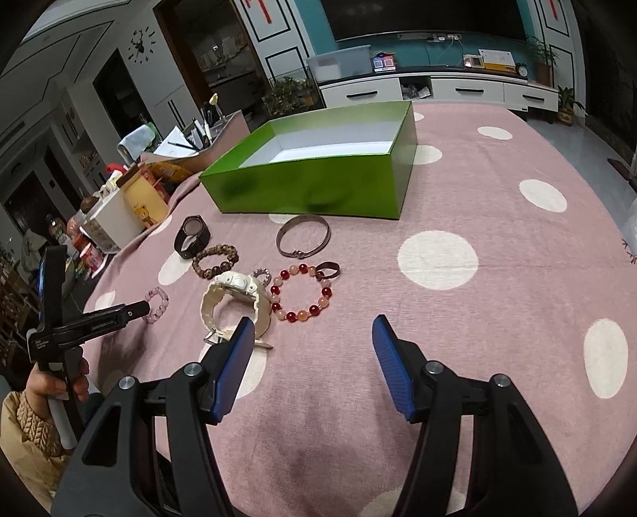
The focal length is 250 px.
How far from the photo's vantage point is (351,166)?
0.212 m

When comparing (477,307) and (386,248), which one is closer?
(477,307)

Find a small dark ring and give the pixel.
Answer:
(328,271)

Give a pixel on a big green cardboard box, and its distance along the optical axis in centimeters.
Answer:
[318,187], 24.9 centimeters

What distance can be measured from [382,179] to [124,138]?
0.728 meters

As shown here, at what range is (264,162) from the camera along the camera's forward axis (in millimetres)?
437

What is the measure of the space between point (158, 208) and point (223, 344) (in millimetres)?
482

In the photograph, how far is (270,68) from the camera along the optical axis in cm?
169.4

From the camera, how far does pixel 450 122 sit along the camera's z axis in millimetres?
374

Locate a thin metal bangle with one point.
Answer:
(303, 236)

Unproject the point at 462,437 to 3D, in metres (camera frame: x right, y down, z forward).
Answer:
(0.089, 0.108, 0.097)

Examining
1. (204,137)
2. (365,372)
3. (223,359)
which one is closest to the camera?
(223,359)

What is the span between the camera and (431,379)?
68 mm

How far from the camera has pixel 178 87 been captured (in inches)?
75.91

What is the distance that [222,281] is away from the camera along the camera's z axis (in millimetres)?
196

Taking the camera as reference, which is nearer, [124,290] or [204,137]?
[124,290]

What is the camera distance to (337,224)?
0.263 m

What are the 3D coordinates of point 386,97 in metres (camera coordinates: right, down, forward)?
(0.529, -1.194, 1.478)

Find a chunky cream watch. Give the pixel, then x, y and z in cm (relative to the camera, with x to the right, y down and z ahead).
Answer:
[234, 306], at (-7.8, 4.7, 22.7)

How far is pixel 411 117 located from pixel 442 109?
25.7 centimetres

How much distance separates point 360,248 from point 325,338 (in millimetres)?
93
